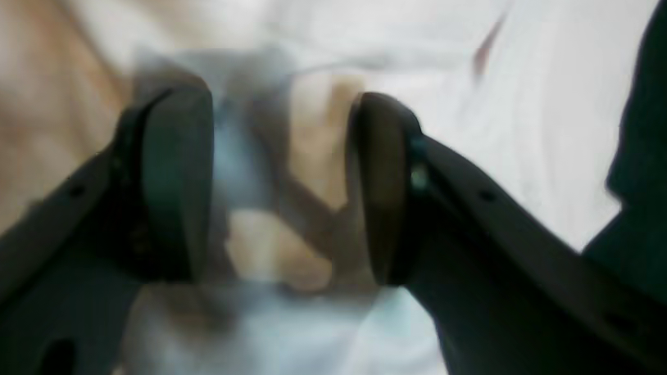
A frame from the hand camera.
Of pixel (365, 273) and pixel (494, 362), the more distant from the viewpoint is pixel (365, 273).
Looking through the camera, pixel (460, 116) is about 12.5 cm away.
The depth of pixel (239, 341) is 14.3 cm.
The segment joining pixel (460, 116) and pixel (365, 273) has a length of 5.4 cm.
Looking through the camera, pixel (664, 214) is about 15.0 cm away.
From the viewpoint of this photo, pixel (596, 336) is 5.6 cm away.
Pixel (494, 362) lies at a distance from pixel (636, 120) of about 9.6 cm.
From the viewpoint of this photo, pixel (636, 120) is 13.5 cm away.
